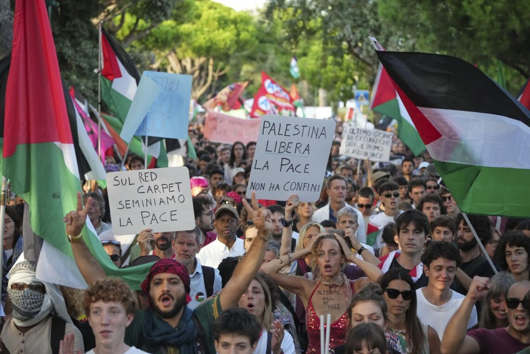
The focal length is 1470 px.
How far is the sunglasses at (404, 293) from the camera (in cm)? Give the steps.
Edge pixels: (384, 291), (415, 294)
Real size: about 15.3 cm
Size in pixels = sqrt((415 - 384)^2 + (294 - 291)^2) = 31 px
Depth = focal length * real size / size in pixels = 1470 * 15.3 / 31 = 725.5 cm
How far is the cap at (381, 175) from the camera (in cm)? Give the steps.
Edge pixels: (370, 180), (389, 173)
Real size: about 24.6 cm
Size in pixels = sqrt((389 - 370)^2 + (180 - 173)^2) = 20 px
Depth = focal length * real size / size in pixels = 1470 * 24.6 / 20 = 1808.1 cm
